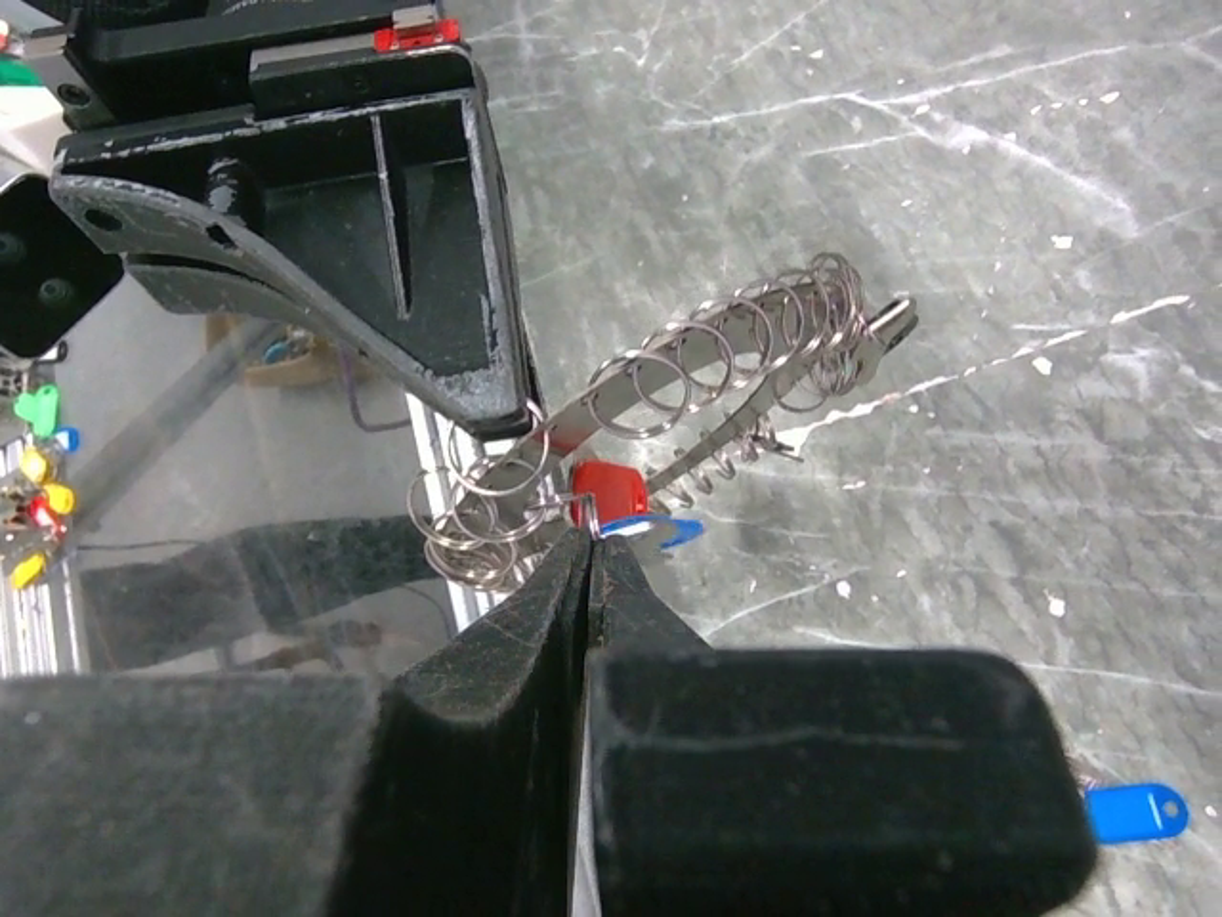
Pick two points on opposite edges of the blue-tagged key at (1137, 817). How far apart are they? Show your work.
True size ≈ 2.2 cm
Edges: (1135, 786), (1140, 841)
Apparent size = √((1140 − 1135)² + (841 − 786)²) = 55 px
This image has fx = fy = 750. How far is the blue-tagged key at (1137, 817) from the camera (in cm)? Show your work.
Distance from the camera = focal length × true size / apparent size = 750 × 2.2 / 55 = 30.0 cm
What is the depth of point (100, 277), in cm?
21.7
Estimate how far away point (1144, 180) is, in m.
0.340
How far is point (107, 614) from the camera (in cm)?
61.4
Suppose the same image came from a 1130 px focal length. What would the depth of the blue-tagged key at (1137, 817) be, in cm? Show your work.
Distance from the camera = focal length × true size / apparent size = 1130 × 2.2 / 55 = 45.2 cm
